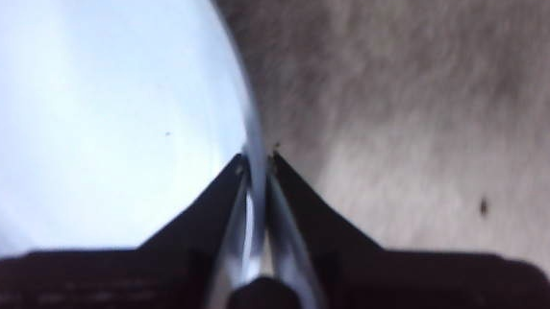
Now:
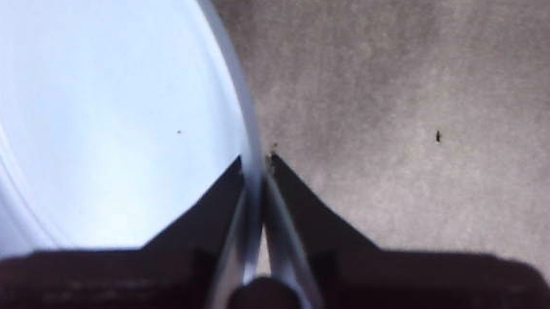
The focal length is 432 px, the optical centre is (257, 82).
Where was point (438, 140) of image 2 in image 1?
[484, 212]
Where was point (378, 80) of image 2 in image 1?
[375, 115]
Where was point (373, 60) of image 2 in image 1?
[366, 81]
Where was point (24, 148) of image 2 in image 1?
out of view
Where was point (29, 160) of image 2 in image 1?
out of view
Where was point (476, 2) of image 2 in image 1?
out of view
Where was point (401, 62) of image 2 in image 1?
[417, 86]
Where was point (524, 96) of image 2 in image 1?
out of view
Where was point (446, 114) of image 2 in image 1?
[500, 177]
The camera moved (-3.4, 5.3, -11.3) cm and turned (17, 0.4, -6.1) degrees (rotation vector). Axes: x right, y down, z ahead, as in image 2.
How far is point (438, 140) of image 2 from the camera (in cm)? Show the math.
In image 1: (484, 212)
Lens distortion: small
Corrected for the turn = (484, 212) rotated by (-17, -0.4, 6.1) degrees = (491, 399)
Disparity in y = 399 - 140 = 259 px
Pixels from centre = 399 - 82 = 317 px
Depth = (focal length * move down - pixels from centre * move ahead) / disparity = (432 * 5.3 - 317 * (-11.3)) / 259 = (2289.6 - (-3582.1)) / 259 = 5871.7 / 259 = 22.7 cm
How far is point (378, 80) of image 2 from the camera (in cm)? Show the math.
In image 1: (375, 115)
Lens distortion: small
Corrected for the turn = (375, 115) rotated by (-17, -0.4, 6.1) degrees = (369, 264)
Disparity in y = 264 - 80 = 184 px
Pixels from centre = 264 - 82 = 182 px
Depth = (focal length * move down - pixels from centre * move ahead) / disparity = (432 * 5.3 - 182 * (-11.3)) / 184 = (2289.6 - (-2056.6)) / 184 = 4346.2 / 184 = 23.6 cm
